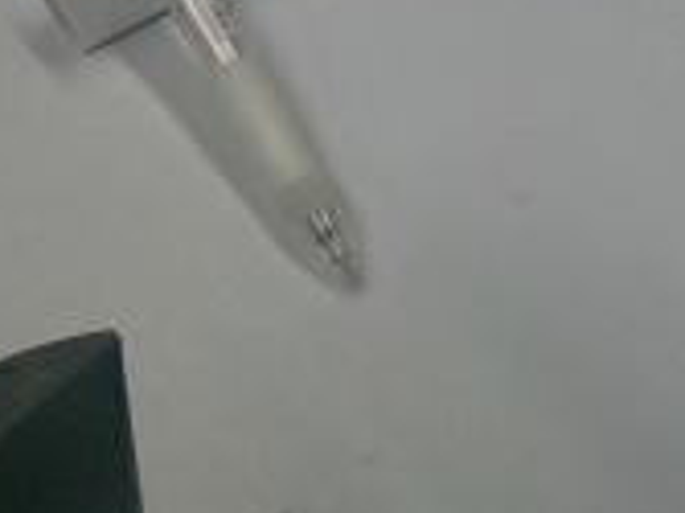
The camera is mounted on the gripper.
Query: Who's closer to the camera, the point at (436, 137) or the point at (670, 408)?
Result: the point at (670, 408)
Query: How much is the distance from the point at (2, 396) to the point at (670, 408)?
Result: 11.7 cm
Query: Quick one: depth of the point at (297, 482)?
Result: 15.7 cm
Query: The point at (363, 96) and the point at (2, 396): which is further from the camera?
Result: the point at (363, 96)
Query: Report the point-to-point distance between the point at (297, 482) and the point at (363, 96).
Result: 9.5 cm
